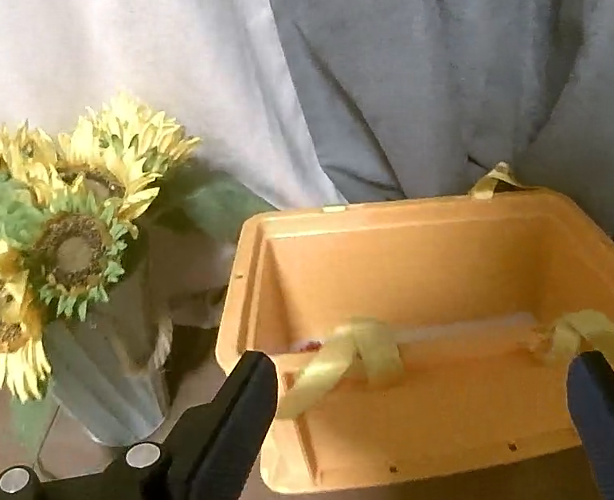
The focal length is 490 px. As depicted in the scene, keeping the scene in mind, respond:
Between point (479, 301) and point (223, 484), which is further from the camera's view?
point (479, 301)

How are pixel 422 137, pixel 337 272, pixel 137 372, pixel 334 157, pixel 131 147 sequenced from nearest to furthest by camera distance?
pixel 131 147
pixel 137 372
pixel 422 137
pixel 337 272
pixel 334 157

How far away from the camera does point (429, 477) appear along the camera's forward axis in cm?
32.6

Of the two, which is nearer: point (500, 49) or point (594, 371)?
point (594, 371)

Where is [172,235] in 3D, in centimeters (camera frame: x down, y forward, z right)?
(-1.3, 46.7, -13.2)

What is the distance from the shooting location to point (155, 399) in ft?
1.310

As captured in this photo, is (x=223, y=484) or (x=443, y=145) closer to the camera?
(x=223, y=484)

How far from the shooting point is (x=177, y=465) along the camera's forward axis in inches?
3.03

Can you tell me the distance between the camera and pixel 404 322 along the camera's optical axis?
0.467 metres

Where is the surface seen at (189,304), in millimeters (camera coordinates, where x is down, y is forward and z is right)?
(59, 525, -130)

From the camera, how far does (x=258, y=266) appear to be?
38.3cm

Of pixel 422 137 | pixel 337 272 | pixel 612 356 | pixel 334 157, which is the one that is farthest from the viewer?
pixel 334 157

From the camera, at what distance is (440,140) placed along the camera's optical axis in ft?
1.327

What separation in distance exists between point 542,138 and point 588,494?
0.989 feet

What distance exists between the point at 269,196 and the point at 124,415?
0.763ft

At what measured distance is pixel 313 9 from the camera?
37.8 centimetres

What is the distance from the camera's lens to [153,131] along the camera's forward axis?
1.087 ft

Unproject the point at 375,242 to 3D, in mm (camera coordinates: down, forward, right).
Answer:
(-7, 422, 59)

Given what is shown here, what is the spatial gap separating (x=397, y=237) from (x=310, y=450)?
19.7cm

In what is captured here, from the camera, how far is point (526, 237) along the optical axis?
0.418m

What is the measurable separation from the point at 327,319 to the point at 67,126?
0.302 meters

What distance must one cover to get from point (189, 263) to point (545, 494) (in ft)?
1.258

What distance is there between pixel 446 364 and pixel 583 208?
24.7 cm
